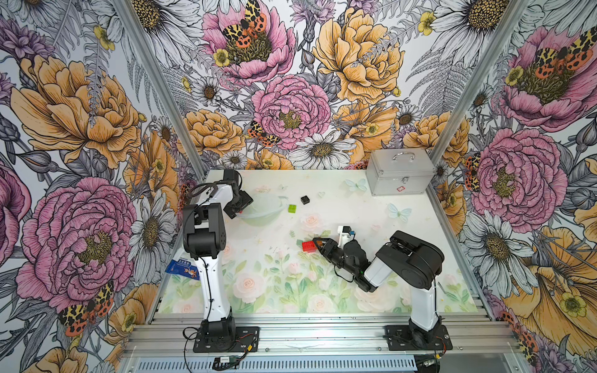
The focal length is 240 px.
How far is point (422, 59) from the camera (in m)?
0.859
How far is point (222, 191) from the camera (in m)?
0.735
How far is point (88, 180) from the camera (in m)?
0.615
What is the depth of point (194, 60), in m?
0.856
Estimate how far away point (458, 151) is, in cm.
103.1
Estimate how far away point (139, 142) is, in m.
0.805
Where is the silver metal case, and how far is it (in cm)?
(399, 171), 105.3 cm
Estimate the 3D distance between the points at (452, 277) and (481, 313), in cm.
13.7
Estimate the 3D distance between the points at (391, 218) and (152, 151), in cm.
100.9
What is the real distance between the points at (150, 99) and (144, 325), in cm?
80.8
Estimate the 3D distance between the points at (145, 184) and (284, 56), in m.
0.674
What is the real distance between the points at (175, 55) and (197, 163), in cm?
50.0
